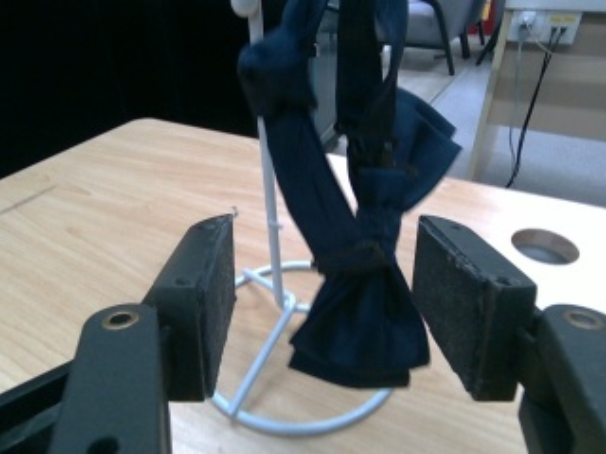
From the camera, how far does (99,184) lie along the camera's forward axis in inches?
17.54

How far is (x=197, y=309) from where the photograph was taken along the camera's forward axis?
7.1 centimetres

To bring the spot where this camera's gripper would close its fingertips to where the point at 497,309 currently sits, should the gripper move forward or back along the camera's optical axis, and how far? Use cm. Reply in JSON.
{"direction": "back", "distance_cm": 4.1}

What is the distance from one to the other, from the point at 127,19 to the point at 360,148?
4.491 ft

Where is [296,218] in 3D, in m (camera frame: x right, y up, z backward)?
(-0.002, 0.003, -0.127)

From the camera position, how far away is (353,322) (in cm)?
14.7

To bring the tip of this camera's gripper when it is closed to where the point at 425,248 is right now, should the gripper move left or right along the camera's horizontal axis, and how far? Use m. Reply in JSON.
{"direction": "right", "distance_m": 0.023}

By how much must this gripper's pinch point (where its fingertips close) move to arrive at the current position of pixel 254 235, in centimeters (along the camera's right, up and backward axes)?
(-4.8, -0.1, -24.7)

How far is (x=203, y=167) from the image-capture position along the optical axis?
46.9 centimetres

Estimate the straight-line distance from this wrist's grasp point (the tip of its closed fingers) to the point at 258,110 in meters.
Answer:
0.04

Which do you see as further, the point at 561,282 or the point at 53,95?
the point at 53,95

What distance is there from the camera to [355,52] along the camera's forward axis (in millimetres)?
116

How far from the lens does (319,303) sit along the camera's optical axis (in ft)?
0.48

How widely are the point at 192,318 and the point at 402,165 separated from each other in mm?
108

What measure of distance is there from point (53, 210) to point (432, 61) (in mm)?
3306

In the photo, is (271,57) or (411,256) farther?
(411,256)

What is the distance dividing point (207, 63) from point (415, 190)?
1.36 m

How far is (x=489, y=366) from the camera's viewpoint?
7.5 centimetres

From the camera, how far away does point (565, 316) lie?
0.07 metres

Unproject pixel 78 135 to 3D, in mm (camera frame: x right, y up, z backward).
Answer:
(-662, 271, -1192)

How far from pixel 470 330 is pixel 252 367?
0.17 metres

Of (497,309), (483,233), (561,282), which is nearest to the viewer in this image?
(497,309)

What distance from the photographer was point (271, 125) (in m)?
0.12

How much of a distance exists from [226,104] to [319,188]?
1.39 meters

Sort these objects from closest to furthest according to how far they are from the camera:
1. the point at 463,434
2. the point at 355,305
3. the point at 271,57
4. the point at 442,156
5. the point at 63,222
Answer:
the point at 271,57 < the point at 355,305 < the point at 442,156 < the point at 463,434 < the point at 63,222

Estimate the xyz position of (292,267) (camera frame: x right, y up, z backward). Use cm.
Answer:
(-0.8, -3.1, -31.8)

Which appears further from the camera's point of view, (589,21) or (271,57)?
(589,21)
